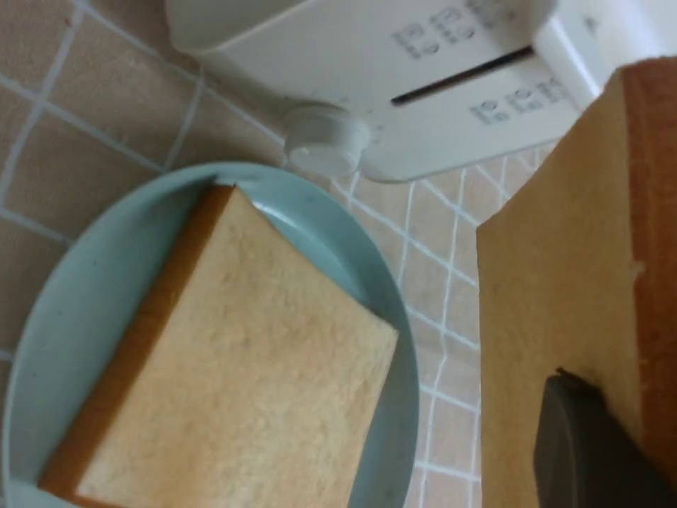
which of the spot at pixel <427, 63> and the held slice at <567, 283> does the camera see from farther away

Looks like the spot at pixel <427, 63>.

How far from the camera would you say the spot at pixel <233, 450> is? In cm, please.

Estimated at 22.7 cm.

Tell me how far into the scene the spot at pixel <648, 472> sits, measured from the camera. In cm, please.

8.0 cm or so.

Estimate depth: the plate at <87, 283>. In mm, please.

215 mm.

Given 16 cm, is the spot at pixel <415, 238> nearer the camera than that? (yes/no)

no

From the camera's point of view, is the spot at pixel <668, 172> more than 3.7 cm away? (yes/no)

yes

